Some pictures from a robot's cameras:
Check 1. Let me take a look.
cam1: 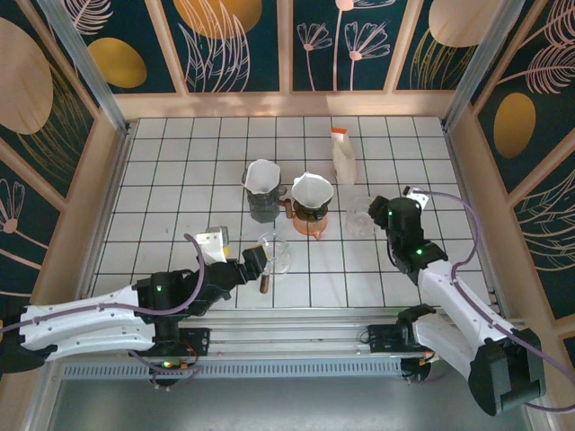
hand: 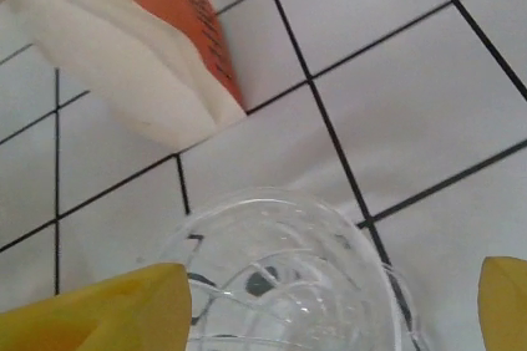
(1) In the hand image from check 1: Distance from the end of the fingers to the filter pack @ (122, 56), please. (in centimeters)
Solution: Around 21.4 cm, I'd say.
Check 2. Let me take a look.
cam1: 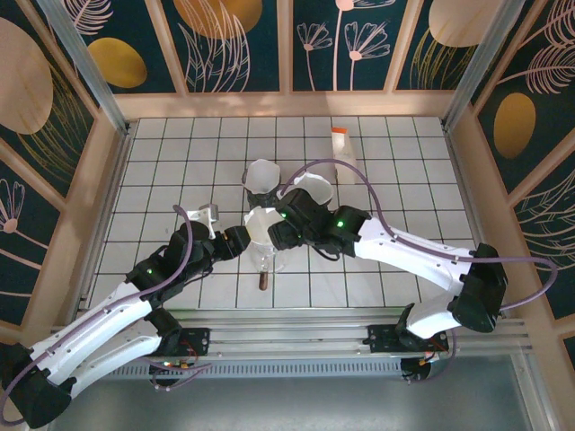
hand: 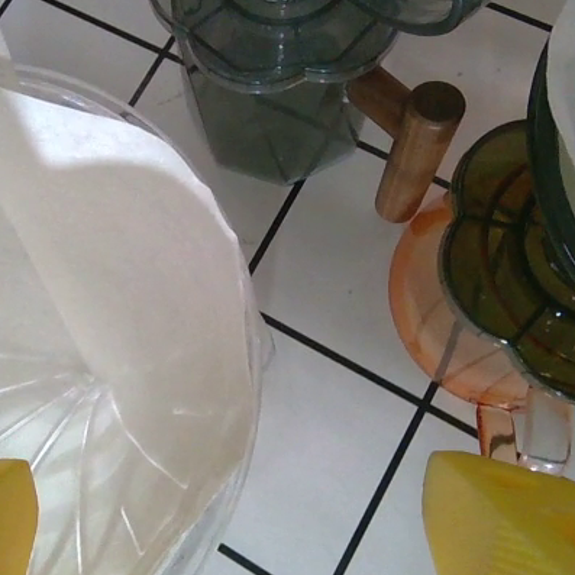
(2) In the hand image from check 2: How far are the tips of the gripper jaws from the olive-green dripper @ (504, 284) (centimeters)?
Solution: Something like 12.4 cm.
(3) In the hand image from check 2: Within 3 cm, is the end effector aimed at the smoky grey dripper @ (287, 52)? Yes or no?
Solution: No.
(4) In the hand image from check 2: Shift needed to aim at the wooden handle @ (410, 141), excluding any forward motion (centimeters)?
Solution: Roughly 6.7 cm right and 2.5 cm up.
